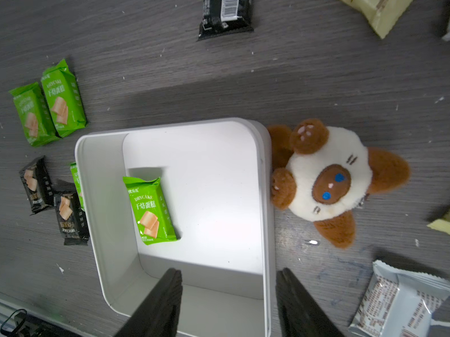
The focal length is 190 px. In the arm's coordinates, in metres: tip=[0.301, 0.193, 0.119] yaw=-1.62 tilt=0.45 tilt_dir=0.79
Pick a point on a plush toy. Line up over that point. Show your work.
Plush toy: at (328, 171)
Going straight down, the gripper lands at: (271, 202)
Gap right in the image: about 0.045 m
Gap up in the image: about 0.040 m
Image right, in the arm's axes = (cos(yaw), sin(yaw)) = (cos(-1.62), sin(-1.62)) = (-0.049, -0.999)
Image up, in the arm's axes = (-sin(yaw), cos(yaw)) = (0.999, -0.049)
Move = gap right * image right + gap up * image up = 0.045 * (-0.049, -0.999) + 0.040 * (0.999, -0.049) = (0.038, -0.047) m
Target = tip + move = (0.301, 0.193) + (0.038, -0.047) = (0.339, 0.146) m
Length of the move = sqrt(0.038^2 + (-0.047)^2) = 0.060 m
Lined up before the move (within 0.02 m)? 0.060 >= 0.02, so no
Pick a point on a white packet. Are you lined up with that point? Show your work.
White packet: at (403, 297)
Going straight down, the gripper lands at: (271, 202)
Gap right in the image: about 0.113 m
Gap up in the image: about -0.059 m
Image right, in the arm's axes = (cos(yaw), sin(yaw)) = (cos(-1.62), sin(-1.62)) = (-0.049, -0.999)
Image up, in the arm's axes = (-sin(yaw), cos(yaw)) = (0.999, -0.049)
Move = gap right * image right + gap up * image up = 0.113 * (-0.049, -0.999) + (-0.059) * (0.999, -0.049) = (-0.064, -0.110) m
Target = tip + move = (0.301, 0.193) + (-0.064, -0.110) = (0.237, 0.083) m
Length of the move = sqrt((-0.064)^2 + (-0.110)^2) = 0.127 m
Lined up (within 0.02 m)? 0.127 >= 0.02, so no
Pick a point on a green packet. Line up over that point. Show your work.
Green packet: at (152, 215)
Going straight down, the gripper lands at: (271, 202)
Gap right in the image: about -0.133 m
Gap up in the image: about -0.023 m
Image right, in the arm's axes = (cos(yaw), sin(yaw)) = (cos(-1.62), sin(-1.62)) = (-0.049, -0.999)
Image up, in the arm's axes = (-sin(yaw), cos(yaw)) = (0.999, -0.049)
Move = gap right * image right + gap up * image up = -0.133 * (-0.049, -0.999) + (-0.023) * (0.999, -0.049) = (-0.016, 0.134) m
Target = tip + move = (0.301, 0.193) + (-0.016, 0.134) = (0.285, 0.327) m
Length of the move = sqrt((-0.016)^2 + 0.134^2) = 0.135 m
Lined up before the move (within 0.02 m)? 0.135 >= 0.02, so no
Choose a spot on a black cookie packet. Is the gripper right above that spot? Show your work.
Black cookie packet: at (225, 11)
Going straight down, the gripper lands at: (271, 202)
Gap right in the image: about -0.040 m
Gap up in the image: about 0.159 m
Image right, in the arm's axes = (cos(yaw), sin(yaw)) = (cos(-1.62), sin(-1.62)) = (-0.049, -0.999)
Image up, in the arm's axes = (-sin(yaw), cos(yaw)) = (0.999, -0.049)
Move = gap right * image right + gap up * image up = -0.040 * (-0.049, -0.999) + 0.159 * (0.999, -0.049) = (0.161, 0.032) m
Target = tip + move = (0.301, 0.193) + (0.161, 0.032) = (0.462, 0.225) m
Length of the move = sqrt(0.161^2 + 0.032^2) = 0.164 m
Lined up (within 0.02 m)? 0.164 >= 0.02, so no
